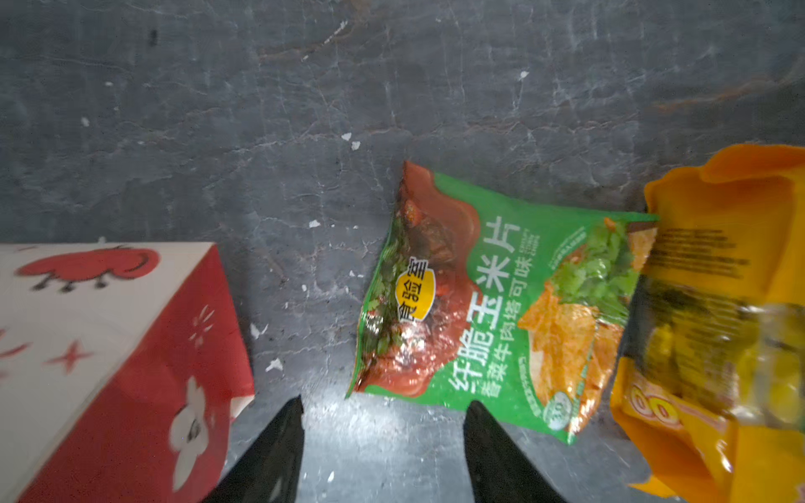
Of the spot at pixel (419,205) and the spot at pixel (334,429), the spot at pixel (419,205) is higher.
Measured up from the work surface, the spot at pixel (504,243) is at 32 mm.
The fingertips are 87 mm off the work surface.
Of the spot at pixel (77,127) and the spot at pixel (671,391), the spot at pixel (671,391) is higher.
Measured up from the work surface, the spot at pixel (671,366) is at 34 mm.
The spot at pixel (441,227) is 32 mm above the work surface.
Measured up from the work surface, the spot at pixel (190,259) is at 56 mm.
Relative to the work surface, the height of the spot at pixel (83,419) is 109 mm.
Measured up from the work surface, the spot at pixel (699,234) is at 36 mm.
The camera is 176 mm above the work surface.
